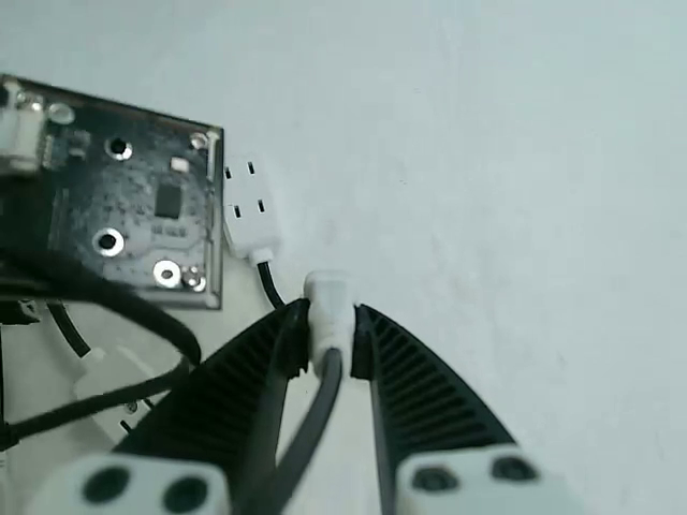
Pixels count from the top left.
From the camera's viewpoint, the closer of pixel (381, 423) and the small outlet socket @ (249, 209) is pixel (381, 423).
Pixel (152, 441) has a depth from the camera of 8.2 cm.
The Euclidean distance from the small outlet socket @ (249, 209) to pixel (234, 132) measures 6.3 cm.
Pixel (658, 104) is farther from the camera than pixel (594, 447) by 7.9 cm.
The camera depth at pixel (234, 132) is 28.1 cm.
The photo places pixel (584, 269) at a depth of 25.7 cm.
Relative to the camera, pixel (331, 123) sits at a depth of 28.6 cm.
